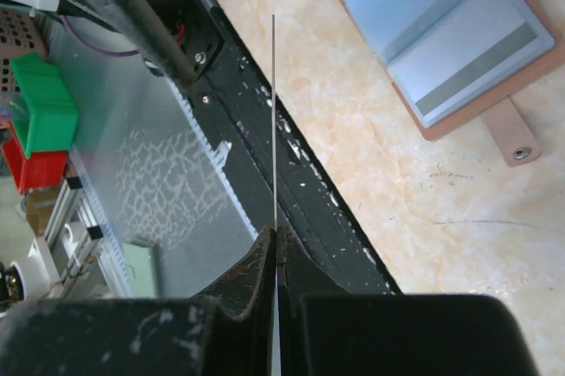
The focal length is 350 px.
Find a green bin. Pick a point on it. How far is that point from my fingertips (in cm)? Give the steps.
Where the fingertips would meet: at (278, 233), depth ≈ 14.9 cm
Green bin: at (46, 130), depth ≈ 65.5 cm
Forward = object depth - fingertip depth = 65.5 - 14.9 = 50.6 cm
Right of the fingertips ≈ -45.4 cm
Down from the fingertips ≈ -12.4 cm
Distance = √(forward² + right² + down²) = √(50.6² + (-45.4)² + (-12.4)²) = 69.1 cm
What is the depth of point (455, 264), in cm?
28.5
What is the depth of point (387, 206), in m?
0.315
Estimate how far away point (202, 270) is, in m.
0.502
